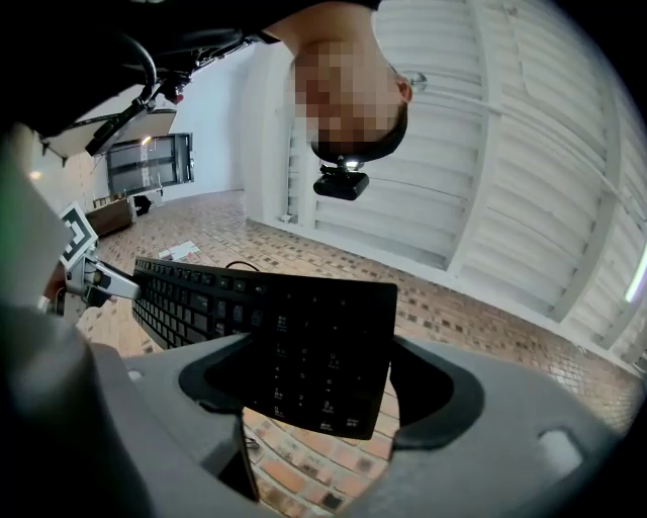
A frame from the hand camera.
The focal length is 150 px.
[request] Find the distance between the point at 456,300 and the camera. Report lengths in cm. Roughly is fine. Digits only.
[reply] 76
[request] Work out how far the point at 311,193 is from the camera's viewpoint. Report lengths in cm. Roughly is fine. Digits only.
[reply] 160
[request] distance camera the keyboard at pixel 303,345
Report lengths in cm. Roughly is fine. Digits only.
[reply] 9
[request] Along the viewing direction, how far away is the point at 444,339? Report lengths in cm. Roughly is fine. Digits only.
[reply] 53
[request] In terms of distance to the camera, which is greater: the point at 189,208 or the point at 424,170?
[reply] point at 189,208
[request] Quick one: the point at 304,169 nearer the lens than the point at 280,269? Reply YES or NO.
[reply] NO
